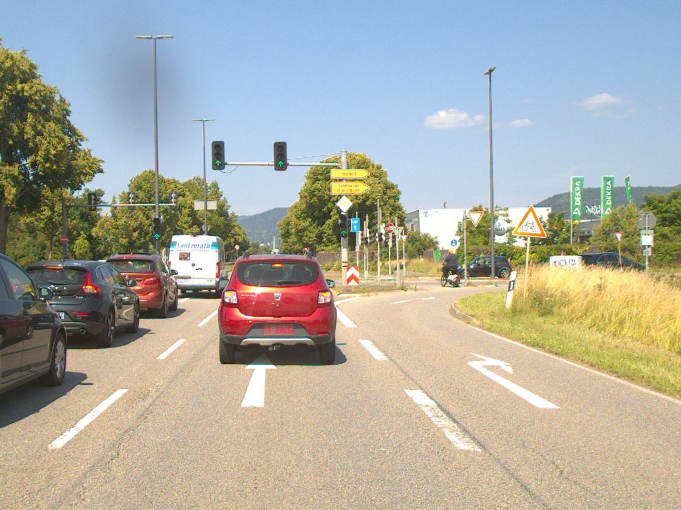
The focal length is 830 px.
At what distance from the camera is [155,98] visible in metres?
42.1

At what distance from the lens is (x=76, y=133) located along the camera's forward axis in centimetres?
6251

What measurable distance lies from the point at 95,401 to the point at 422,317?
13762 millimetres

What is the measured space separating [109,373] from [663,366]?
7.51m

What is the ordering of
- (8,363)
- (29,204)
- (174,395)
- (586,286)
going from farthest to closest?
(29,204) → (586,286) → (174,395) → (8,363)

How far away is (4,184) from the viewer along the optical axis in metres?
56.3

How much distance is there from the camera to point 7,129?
189ft

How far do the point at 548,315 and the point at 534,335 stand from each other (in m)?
4.02

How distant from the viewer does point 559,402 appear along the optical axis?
898cm

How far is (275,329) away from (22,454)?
5.67 metres

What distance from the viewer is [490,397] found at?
940 cm

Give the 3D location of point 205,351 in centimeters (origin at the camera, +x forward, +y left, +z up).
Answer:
(1359, 222, -152)

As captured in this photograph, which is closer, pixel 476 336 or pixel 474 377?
pixel 474 377

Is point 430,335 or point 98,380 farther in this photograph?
point 430,335

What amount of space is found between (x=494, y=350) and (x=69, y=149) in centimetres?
5461

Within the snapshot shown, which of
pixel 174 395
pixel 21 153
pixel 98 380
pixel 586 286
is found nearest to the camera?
pixel 174 395

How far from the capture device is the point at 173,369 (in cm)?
1133

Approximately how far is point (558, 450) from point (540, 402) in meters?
2.37

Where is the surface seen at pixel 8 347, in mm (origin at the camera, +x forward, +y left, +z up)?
(7921, 3221, -852)

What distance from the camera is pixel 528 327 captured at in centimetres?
1763

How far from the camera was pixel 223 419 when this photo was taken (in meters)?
7.92

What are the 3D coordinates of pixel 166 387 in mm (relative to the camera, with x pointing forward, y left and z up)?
(9840, 2072, -1502)

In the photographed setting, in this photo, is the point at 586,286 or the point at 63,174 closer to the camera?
the point at 586,286
